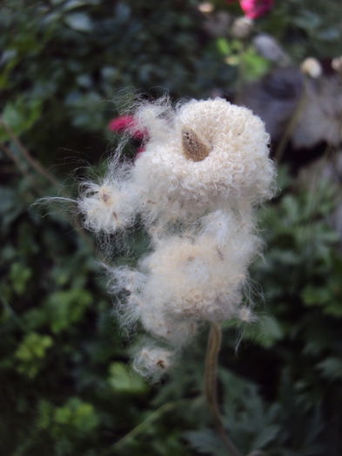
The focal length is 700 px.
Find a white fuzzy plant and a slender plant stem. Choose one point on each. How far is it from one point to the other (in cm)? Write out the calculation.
White fuzzy plant: at (185, 221), depth ≈ 10.7 cm
Slender plant stem: at (291, 124), depth ≈ 20.3 cm
Offset in the image plane ≈ 4.3 cm
Depth offset = 20.3 − 10.7 = 9.6 cm
Straight-line distance = √(offset in the image plane² + depth offset²) = √(4.3² + 9.6²) = 10.5 cm
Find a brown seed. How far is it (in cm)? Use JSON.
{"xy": [193, 145], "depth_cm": 10.3}
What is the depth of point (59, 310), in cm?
20.2
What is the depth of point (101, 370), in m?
0.199
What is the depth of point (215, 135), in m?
0.105
